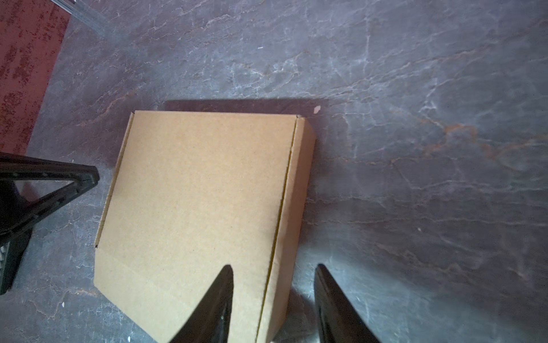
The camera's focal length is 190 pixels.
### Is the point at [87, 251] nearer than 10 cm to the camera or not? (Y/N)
N

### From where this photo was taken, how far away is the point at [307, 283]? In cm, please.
14.8 cm

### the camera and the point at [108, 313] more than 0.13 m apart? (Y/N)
Y

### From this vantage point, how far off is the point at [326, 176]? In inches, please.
6.2 in

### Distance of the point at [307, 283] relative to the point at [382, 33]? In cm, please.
19.8 cm

